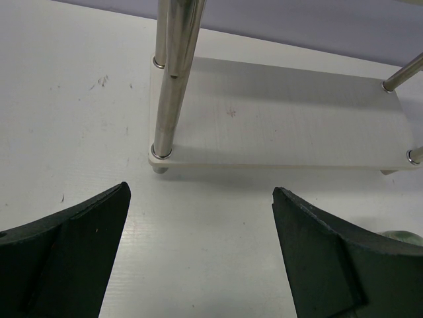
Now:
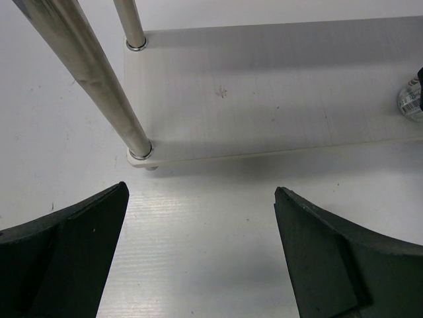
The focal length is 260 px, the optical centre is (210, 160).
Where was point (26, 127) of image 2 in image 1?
[42, 121]
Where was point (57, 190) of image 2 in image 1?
[69, 183]
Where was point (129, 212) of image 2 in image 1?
[138, 210]
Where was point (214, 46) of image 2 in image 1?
[226, 75]
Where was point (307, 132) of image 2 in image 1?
[297, 152]
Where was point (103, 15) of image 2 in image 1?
[124, 35]
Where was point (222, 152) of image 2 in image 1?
[231, 160]
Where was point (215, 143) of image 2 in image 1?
[225, 152]
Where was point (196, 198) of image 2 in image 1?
[200, 201]
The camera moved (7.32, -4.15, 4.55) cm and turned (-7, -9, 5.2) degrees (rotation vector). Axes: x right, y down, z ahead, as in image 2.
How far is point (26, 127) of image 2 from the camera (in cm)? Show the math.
In image 1: (42, 121)
Lens distortion: small
Without the rotation = (42, 121) rotated by (7, 9, -5.2) degrees = (88, 105)
Parallax in x = 88 - 26 = 62 px
Pixels from centre = 88 - 210 = -122 px
Depth = (focal length * move right - pixels from centre * move ahead) / parallax = (260 * 7.32 - (-122) * 4.55) / 62 = (1903.2 - (-555.1)) / 62 = 2458.3 / 62 = 39.7 cm
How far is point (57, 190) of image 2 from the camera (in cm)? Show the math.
In image 1: (69, 183)
Lens distortion: small
Without the rotation = (69, 183) rotated by (7, 9, -5.2) degrees = (120, 161)
Parallax in x = 120 - 57 = 63 px
Pixels from centre = 120 - 210 = -90 px
Depth = (focal length * move right - pixels from centre * move ahead) / parallax = (260 * 7.32 - (-90) * 4.55) / 63 = (1903.2 - (-409.5)) / 63 = 2312.7 / 63 = 36.7 cm
